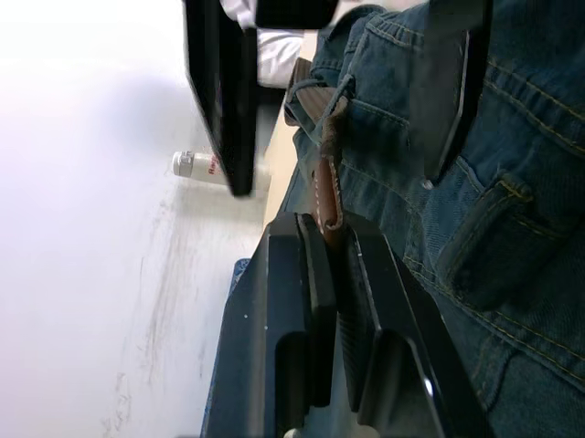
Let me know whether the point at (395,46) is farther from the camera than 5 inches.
yes
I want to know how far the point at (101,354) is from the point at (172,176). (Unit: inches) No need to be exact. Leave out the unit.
16
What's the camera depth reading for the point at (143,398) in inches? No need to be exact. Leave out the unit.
23
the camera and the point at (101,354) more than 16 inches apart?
yes
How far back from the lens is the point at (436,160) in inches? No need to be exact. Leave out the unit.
5
